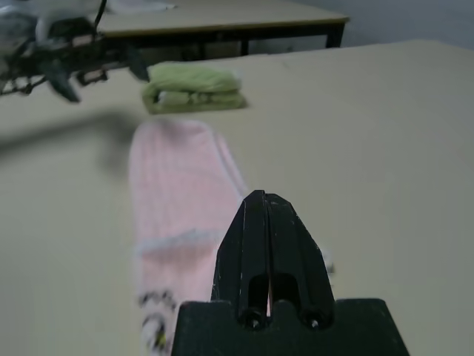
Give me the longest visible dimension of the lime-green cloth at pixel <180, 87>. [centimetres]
Maybe 16.0 cm.
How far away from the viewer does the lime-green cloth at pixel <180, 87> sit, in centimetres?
Roughly 48.0 cm from the viewpoint.
